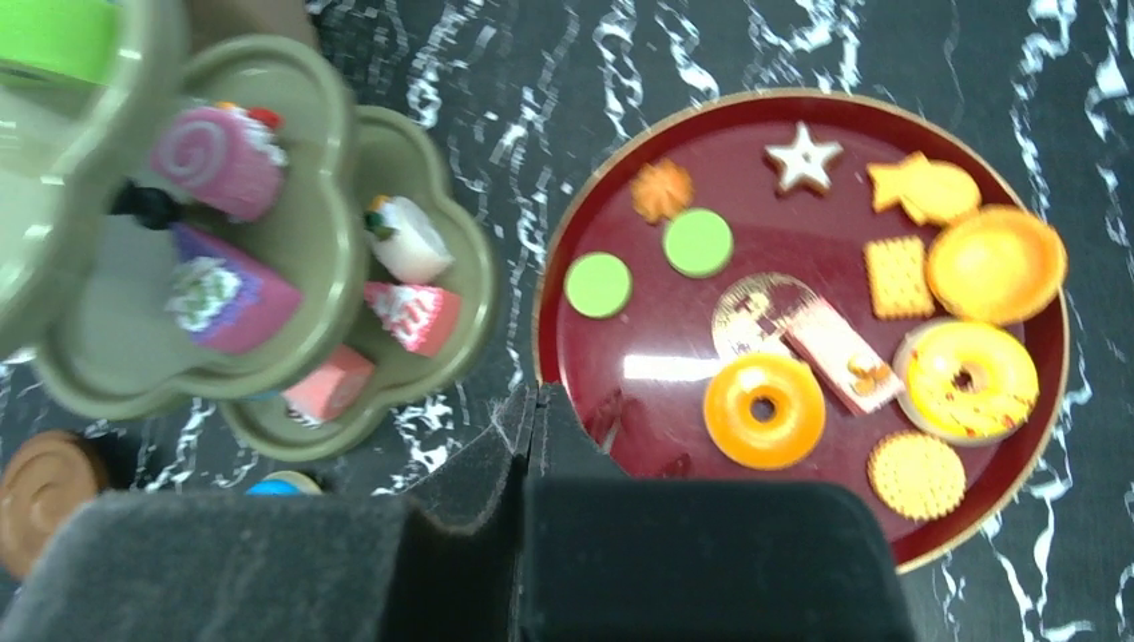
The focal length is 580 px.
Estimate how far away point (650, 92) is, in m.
0.422
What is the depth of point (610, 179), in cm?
39.8
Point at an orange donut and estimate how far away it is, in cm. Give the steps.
Position in the image: (765, 442)
Edges: (704, 411), (824, 411)
Size in pixels = 824 - 704 = 120 px
True size ≈ 6.7 cm
Depth = focal length · true size / size in pixels = 580 · 6.7 / 120 = 32.4 cm
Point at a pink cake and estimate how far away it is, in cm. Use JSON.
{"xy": [234, 301], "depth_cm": 28.4}
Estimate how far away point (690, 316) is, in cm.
38.4
